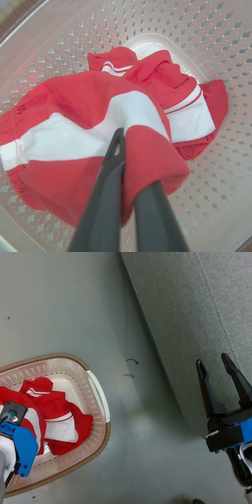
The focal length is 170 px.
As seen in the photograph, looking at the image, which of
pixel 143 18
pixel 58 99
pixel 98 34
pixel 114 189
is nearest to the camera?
pixel 114 189

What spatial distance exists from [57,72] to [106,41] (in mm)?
68

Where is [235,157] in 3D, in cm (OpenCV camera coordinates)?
(12.3, 3.6, 18.7)

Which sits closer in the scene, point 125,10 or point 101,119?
point 101,119

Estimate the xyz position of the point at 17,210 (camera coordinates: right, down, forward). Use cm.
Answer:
(-10.0, 7.8, 15.9)

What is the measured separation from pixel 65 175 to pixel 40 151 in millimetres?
28

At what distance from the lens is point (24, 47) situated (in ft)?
0.431

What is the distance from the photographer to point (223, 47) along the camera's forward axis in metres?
0.184

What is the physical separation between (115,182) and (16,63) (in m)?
0.132

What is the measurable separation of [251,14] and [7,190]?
271mm

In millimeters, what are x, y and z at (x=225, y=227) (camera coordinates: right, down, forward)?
(83, 85, 139)

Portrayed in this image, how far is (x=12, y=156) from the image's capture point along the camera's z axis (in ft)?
0.461

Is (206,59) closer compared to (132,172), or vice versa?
(132,172)

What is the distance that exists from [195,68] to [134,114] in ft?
0.594

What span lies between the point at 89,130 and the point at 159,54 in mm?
109

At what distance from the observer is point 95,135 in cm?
12.6

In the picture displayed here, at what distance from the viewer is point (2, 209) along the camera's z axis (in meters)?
0.150

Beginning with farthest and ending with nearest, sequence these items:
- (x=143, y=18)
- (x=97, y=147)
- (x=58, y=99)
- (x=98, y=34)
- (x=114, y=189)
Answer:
(x=143, y=18)
(x=98, y=34)
(x=58, y=99)
(x=97, y=147)
(x=114, y=189)

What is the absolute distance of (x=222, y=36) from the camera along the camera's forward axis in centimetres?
17.3

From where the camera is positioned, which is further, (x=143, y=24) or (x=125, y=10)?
(x=143, y=24)

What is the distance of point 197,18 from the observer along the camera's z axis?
177 millimetres

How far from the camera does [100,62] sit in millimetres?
189

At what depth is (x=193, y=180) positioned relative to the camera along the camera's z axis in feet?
0.695
